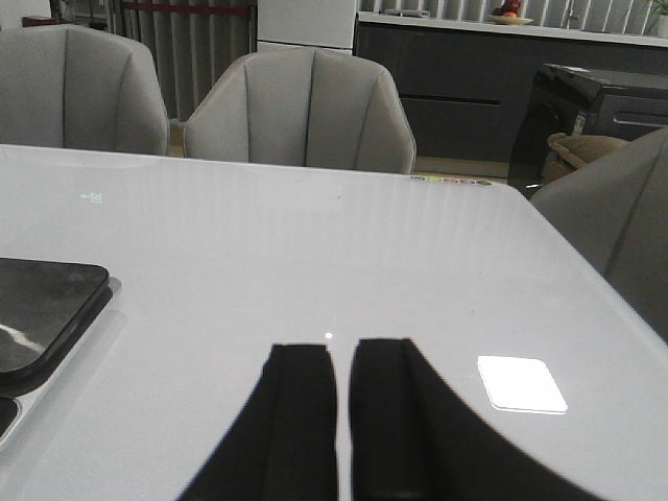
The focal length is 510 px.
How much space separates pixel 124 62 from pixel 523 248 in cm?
88.6

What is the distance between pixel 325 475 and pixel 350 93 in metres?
1.071

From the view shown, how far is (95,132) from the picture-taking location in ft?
3.635

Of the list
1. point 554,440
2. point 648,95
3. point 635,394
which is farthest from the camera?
point 648,95

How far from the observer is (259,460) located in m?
0.085

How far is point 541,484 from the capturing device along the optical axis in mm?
74

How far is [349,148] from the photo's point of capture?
3.642ft

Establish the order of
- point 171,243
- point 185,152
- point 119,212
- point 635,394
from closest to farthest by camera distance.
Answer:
point 635,394 < point 171,243 < point 119,212 < point 185,152

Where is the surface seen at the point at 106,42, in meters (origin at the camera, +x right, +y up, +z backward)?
(-0.472, 0.413, -1.092)

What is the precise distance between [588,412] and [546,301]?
0.159 metres

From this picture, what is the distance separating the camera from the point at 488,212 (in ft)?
2.423

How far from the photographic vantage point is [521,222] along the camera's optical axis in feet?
2.329

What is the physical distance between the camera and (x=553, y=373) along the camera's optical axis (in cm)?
42.0

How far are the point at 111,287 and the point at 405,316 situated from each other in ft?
0.866

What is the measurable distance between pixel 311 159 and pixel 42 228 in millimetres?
650

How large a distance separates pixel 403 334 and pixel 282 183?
1.315 ft

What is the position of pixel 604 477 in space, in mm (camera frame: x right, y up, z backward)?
(174, -152, -329)

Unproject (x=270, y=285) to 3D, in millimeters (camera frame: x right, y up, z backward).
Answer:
(-60, -47, -511)

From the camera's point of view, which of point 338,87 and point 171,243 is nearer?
point 171,243

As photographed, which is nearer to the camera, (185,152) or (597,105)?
(185,152)

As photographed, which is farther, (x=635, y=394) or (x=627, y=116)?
(x=627, y=116)

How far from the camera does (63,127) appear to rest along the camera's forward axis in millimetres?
1129

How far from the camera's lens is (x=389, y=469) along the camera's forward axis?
8.7cm
